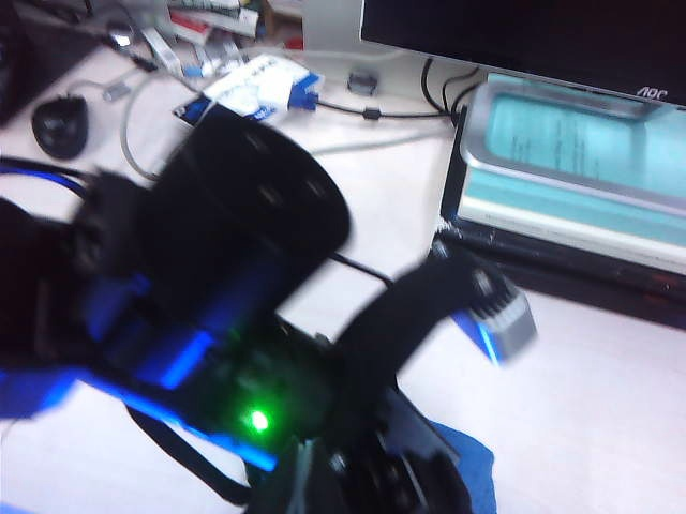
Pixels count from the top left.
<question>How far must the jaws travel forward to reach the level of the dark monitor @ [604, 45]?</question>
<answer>15.4 inches</answer>
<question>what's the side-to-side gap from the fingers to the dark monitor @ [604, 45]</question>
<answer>right: 8.6 inches</answer>
